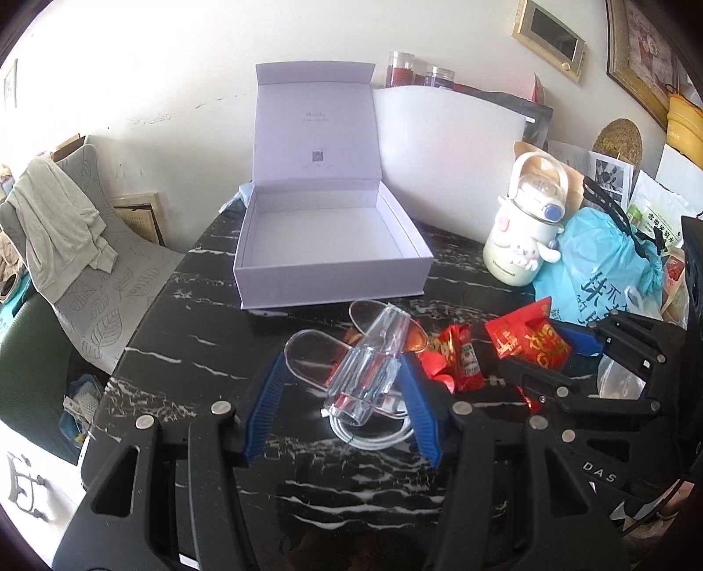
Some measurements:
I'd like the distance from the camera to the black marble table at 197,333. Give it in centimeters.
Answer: approximately 26.6 centimeters
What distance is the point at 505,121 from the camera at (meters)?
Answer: approximately 0.323 meters
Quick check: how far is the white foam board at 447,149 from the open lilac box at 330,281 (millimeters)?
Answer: approximately 297 millimeters
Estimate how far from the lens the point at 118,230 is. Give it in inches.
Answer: approximately 26.7 inches
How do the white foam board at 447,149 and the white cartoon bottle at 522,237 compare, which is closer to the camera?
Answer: the white cartoon bottle
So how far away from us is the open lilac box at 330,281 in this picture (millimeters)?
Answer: approximately 291 millimeters
